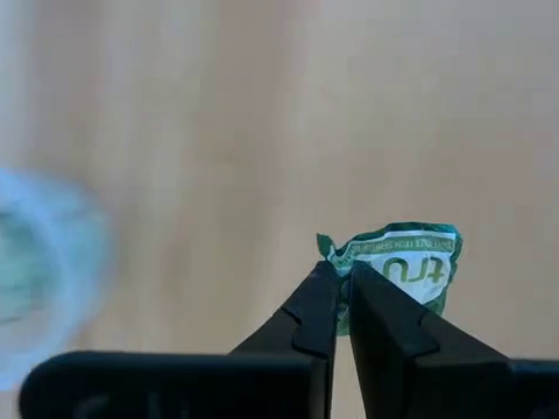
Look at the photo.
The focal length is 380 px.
[request] distance from camera to the green-and-white sachet at (405, 267)?
[reply] 10.2 centimeters.
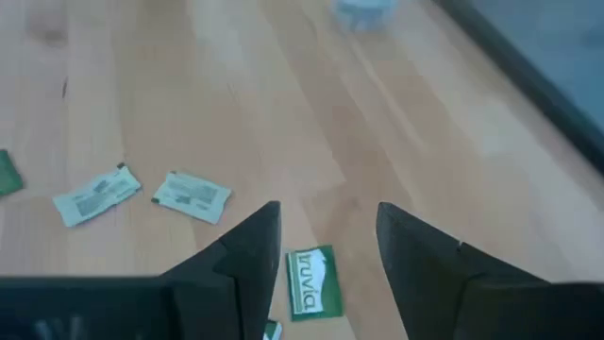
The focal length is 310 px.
[request] distance from camera to the Truvia sachet at (310, 280)?
[reply] 23.4 centimeters.
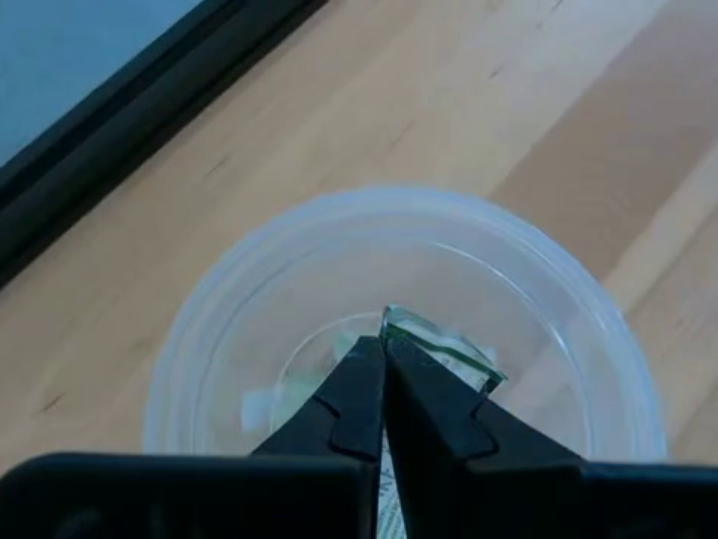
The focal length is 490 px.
[request] distance from camera to the point at (159, 327)?
[reply] 15.5 centimeters.
